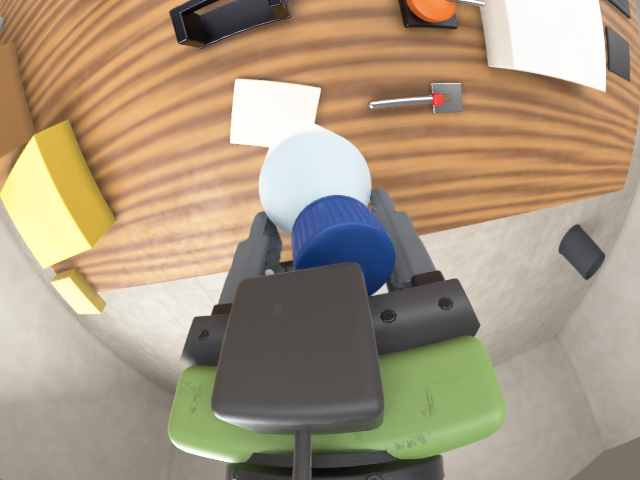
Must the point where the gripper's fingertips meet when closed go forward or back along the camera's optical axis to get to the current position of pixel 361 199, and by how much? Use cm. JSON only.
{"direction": "back", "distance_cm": 5.4}

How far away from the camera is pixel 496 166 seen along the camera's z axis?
47.6cm

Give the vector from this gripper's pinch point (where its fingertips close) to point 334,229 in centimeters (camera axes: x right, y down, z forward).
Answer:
(0.2, 1.2, -9.2)

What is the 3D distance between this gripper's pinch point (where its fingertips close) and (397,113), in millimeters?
377

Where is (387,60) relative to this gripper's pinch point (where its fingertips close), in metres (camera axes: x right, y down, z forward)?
(0.121, -0.313, 0.196)

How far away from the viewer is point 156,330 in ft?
7.373

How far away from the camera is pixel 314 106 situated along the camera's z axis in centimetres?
40.2

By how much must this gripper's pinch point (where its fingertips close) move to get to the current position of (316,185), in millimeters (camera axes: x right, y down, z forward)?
(-3, -7, -62)

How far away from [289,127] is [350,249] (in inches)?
5.92

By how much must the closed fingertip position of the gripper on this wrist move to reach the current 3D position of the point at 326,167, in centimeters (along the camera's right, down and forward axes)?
(0.1, -1.7, -5.6)

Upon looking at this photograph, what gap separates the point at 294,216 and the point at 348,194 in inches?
0.92

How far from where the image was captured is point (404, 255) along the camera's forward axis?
0.096 meters

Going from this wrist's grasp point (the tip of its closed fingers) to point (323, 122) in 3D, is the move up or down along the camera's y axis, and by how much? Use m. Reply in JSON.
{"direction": "up", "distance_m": 0.208}

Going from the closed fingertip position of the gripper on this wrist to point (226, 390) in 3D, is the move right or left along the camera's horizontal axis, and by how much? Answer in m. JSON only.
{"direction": "left", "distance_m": 0.019}

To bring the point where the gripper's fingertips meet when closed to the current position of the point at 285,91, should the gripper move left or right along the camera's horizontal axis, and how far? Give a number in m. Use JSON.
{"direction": "left", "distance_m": 0.064}

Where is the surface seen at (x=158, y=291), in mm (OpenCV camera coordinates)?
(-1441, 460, 1833)

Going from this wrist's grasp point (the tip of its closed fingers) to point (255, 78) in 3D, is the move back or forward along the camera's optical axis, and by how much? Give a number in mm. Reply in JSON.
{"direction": "forward", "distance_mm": 212}

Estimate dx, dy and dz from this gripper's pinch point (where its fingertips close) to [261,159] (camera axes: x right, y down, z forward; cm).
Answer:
(-12.0, -14.8, 31.1)

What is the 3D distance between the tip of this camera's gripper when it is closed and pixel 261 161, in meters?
0.365
